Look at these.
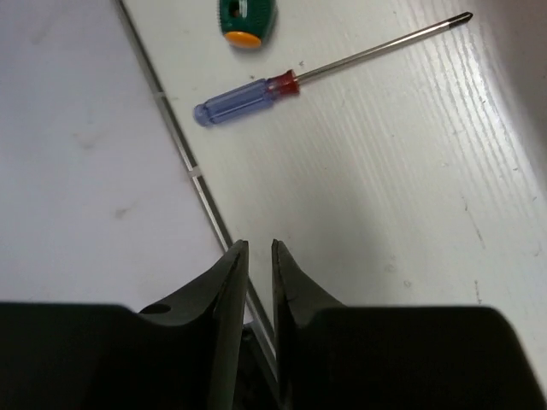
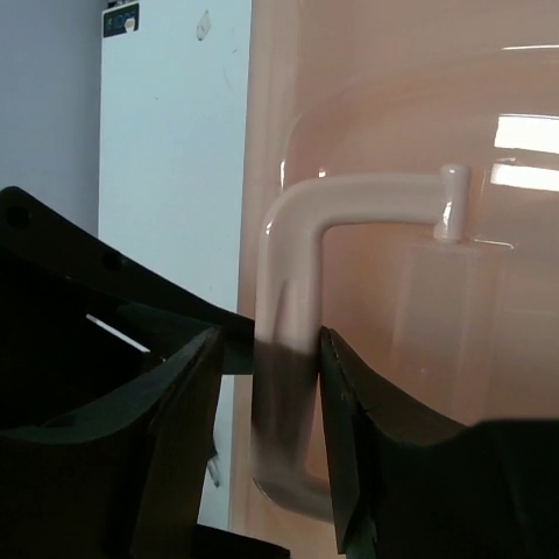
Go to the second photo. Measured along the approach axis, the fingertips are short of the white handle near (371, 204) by 20 mm.
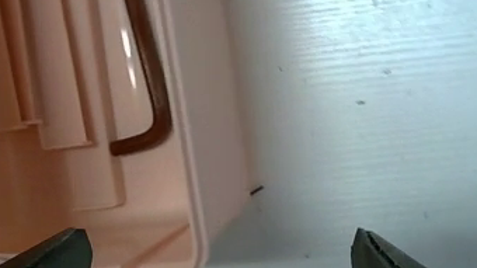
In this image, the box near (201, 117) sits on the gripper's left.
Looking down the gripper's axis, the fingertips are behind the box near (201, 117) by 104 mm.
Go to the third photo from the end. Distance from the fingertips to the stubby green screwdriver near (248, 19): 132 mm.
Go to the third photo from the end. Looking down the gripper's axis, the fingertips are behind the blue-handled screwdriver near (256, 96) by 112 mm.
